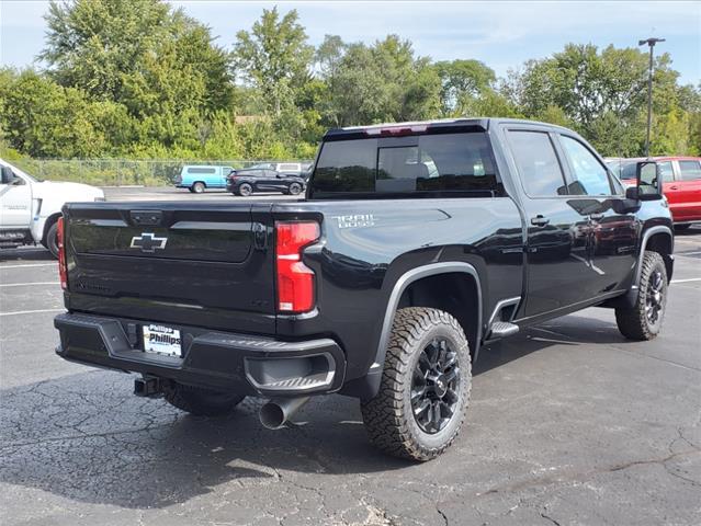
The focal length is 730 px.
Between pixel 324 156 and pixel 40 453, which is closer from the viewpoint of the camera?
pixel 40 453

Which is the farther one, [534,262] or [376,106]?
[376,106]

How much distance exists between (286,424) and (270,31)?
237ft

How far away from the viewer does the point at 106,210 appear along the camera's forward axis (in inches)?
155

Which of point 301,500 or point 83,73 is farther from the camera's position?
point 83,73

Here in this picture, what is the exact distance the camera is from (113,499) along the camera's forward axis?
3657 millimetres

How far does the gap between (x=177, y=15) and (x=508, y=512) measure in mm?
69453

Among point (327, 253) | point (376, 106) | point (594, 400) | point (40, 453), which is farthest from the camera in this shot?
point (376, 106)

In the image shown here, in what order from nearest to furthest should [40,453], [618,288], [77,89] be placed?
1. [40,453]
2. [618,288]
3. [77,89]

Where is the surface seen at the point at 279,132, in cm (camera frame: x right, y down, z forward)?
(-644, -1184, 6550)

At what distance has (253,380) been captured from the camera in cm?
330

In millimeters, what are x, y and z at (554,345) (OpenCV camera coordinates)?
(1886, 765, 6705)

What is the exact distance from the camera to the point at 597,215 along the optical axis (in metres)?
5.64

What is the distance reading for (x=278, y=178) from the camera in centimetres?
3847

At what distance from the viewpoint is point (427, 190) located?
202 inches

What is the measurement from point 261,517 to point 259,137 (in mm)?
59014

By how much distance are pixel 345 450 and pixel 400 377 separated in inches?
30.1

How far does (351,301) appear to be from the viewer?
3.49 m

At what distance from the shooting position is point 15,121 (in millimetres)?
52575

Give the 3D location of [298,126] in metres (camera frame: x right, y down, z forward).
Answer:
(-4.72, -12.50, 66.37)

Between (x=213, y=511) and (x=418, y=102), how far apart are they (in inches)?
2755

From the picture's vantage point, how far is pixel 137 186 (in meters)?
49.0

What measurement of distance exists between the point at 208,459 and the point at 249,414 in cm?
82
